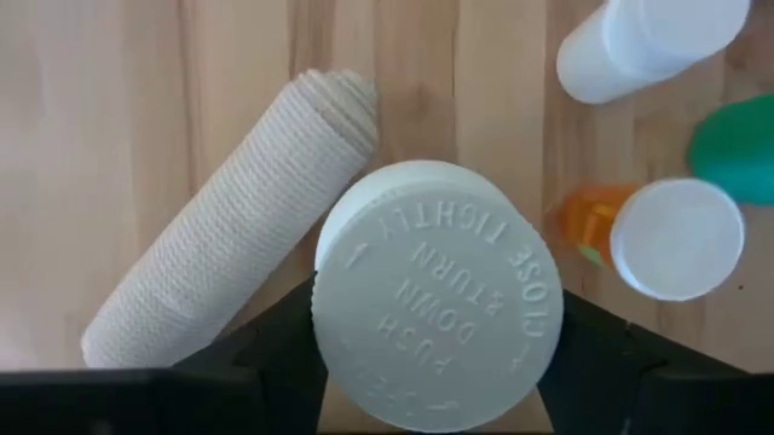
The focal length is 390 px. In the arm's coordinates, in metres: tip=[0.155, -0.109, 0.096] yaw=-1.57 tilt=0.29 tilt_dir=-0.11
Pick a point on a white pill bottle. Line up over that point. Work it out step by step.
White pill bottle: pixel (437, 296)
Spot straight below the gripper: (426, 289)
Error right in the image ≈ -0.002 m
Error up in the image ≈ 0.007 m
Image right, in the arm's axes = (cos(yaw), sin(yaw)) = (cos(-1.57), sin(-1.57)) = (0.001, -1.000)
Image up, in the arm's axes = (-sin(yaw), cos(yaw)) = (1.000, 0.001)
Move = error right × image right + error up × image up = -0.002 × (0.001, -1.000) + 0.007 × (1.000, 0.001) = (0.007, 0.002) m
Target = tip + move = (0.155, -0.109) + (0.007, 0.002) = (0.162, -0.107) m
Length of the move = √(0.007² + 0.002²) = 0.007 m
Lined up to begin with (within 0.02 m)? 0.007 < 0.02, so yes
